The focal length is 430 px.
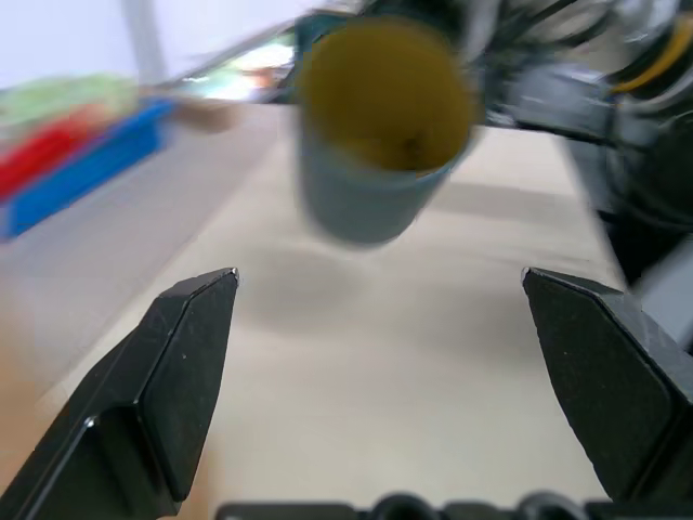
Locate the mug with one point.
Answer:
(379, 119)

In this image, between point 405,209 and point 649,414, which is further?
point 405,209

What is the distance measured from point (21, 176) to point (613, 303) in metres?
0.421

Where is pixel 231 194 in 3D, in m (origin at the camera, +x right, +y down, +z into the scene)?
(-0.117, -0.069, 0.436)

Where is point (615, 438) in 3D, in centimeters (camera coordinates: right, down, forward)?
(4.3, 2.8, 6.8)

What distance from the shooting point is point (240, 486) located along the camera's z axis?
0.193 metres

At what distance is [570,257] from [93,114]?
0.472 m

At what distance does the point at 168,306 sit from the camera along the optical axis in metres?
0.073

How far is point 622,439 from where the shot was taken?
0.218ft

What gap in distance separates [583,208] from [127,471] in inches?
18.85

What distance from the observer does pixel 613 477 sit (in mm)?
68

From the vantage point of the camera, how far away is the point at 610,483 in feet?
0.225

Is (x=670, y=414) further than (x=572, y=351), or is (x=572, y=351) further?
(x=572, y=351)

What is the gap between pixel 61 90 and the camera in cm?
42.2

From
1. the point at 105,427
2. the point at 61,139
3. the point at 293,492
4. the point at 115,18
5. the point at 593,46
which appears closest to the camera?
the point at 105,427

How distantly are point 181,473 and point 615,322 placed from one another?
7.5 centimetres

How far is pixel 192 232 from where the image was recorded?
377 mm

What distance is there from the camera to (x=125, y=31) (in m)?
0.773
